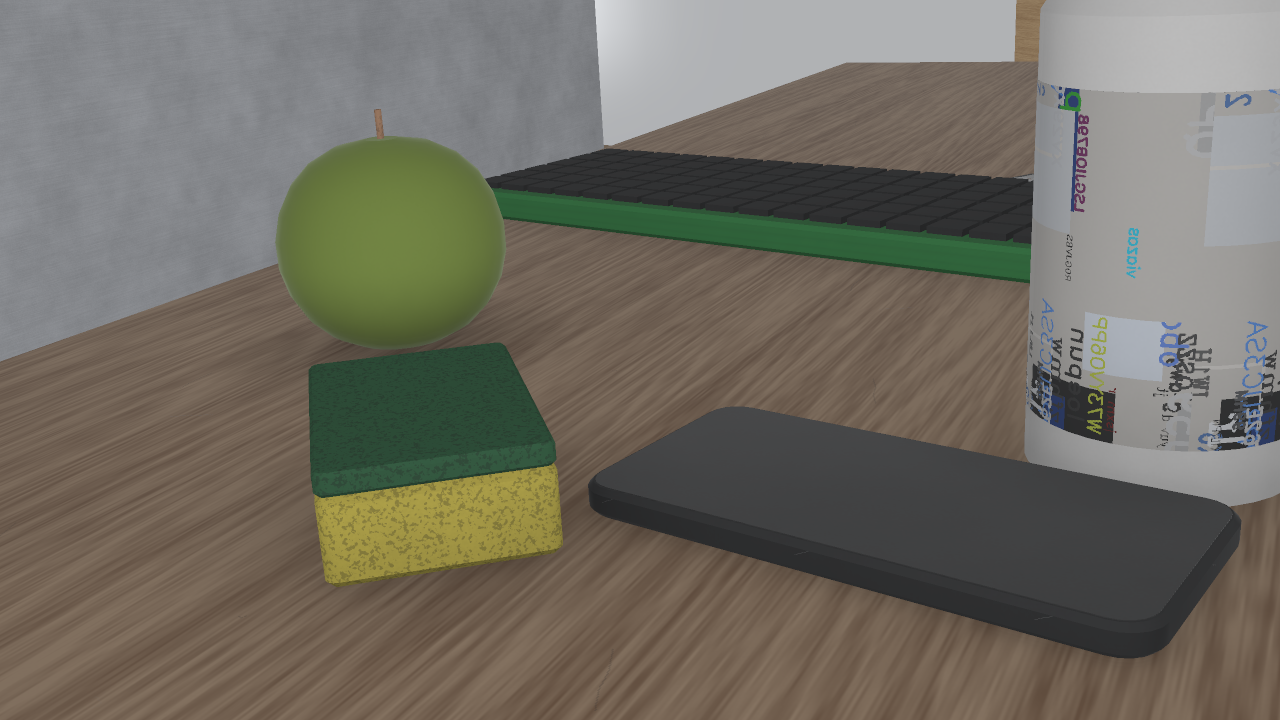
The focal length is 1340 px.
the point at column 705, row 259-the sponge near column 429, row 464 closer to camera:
The sponge near column 429, row 464
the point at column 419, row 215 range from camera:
45 centimetres
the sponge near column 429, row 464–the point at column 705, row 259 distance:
31 centimetres
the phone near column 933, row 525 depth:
31 centimetres
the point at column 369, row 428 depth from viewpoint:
33 centimetres
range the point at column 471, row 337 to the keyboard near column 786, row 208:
18 centimetres
